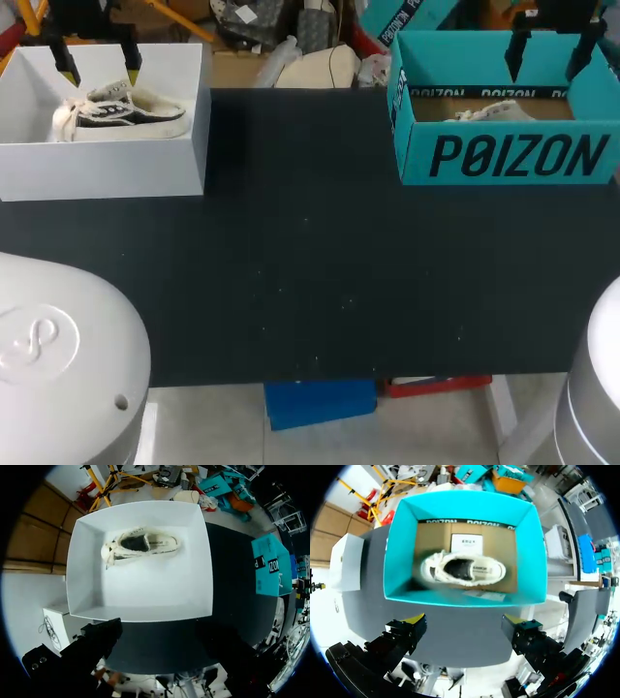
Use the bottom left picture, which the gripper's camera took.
closer to camera (the box at <146, 591> vs the spot at <206, 597>):
The spot at <206, 597>.
closer to camera (the spot at <108, 600> vs the spot at <208, 585>):
The spot at <208, 585>.
depth at the spot at <132, 581>:
34.5 centimetres.
the spot at <180, 587> depth (from camera):
34.5 centimetres.
